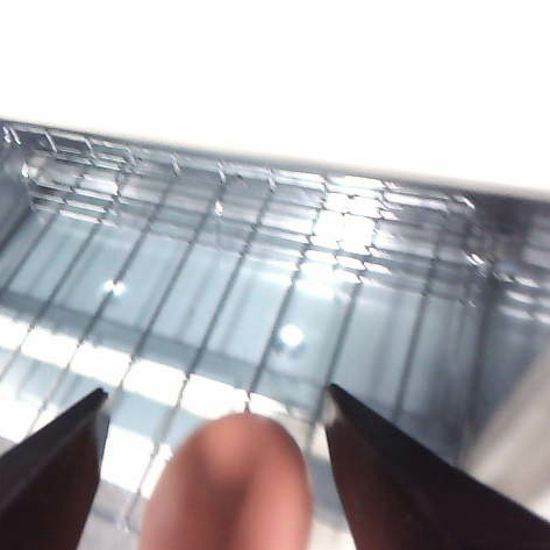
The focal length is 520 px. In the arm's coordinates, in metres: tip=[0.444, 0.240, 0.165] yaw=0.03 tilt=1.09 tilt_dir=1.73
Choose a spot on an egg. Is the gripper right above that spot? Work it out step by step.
Egg: at (229, 490)
Where the gripper would land: (229, 425)
Gap right in the picture: about 0.000 m
Gap up in the picture: about -0.017 m
Picture right, in the arm's axes = (cos(yaw), sin(yaw)) = (cos(0.03), sin(0.03)) = (1.000, 0.030)
Picture up, in the arm's axes = (-sin(yaw), cos(yaw)) = (-0.030, 1.000)
Move = gap right * picture right + gap up * picture up = 0.000 * (1.000, 0.030) + (-0.017) * (-0.030, 1.000) = (0.001, -0.017) m
New position = tip + move = (0.444, 0.240) + (0.001, -0.017) = (0.445, 0.223) m
Distance to move = sqrt(0.001^2 + (-0.017)^2) = 0.017 m
Lined up (within 0.02 m)? 0.017 < 0.02, so yes
